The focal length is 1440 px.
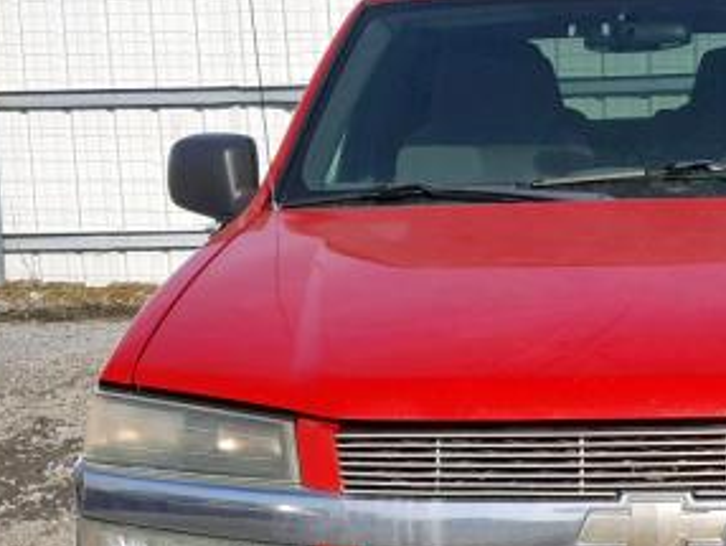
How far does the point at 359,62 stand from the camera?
3850mm

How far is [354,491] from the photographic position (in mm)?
2236

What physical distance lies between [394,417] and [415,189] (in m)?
1.18

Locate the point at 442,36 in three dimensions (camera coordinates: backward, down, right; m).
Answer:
(-3.85, -0.62, 0.21)

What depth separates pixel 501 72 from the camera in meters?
3.70

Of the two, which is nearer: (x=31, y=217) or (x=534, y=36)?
(x=534, y=36)

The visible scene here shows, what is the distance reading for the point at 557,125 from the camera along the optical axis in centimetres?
355

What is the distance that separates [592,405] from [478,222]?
0.93m

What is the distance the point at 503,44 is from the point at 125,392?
172 cm

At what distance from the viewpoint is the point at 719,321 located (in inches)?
88.9

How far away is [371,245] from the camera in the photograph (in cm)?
290

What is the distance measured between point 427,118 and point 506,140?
229mm

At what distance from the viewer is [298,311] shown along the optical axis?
2537 mm

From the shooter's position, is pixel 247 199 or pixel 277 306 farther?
pixel 247 199

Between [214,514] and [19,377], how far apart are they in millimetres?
5899

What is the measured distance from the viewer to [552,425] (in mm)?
2140

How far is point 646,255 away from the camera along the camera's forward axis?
263 cm

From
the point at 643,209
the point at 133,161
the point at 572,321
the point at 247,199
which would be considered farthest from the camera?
the point at 133,161

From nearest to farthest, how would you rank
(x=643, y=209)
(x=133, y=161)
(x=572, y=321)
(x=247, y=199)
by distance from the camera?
(x=572, y=321) < (x=643, y=209) < (x=247, y=199) < (x=133, y=161)

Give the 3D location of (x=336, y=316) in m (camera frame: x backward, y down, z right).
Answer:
(-2.48, 0.07, -0.04)

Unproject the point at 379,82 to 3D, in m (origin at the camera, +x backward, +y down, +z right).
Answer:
(-3.78, -0.49, 0.05)

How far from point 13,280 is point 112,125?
4.70 ft
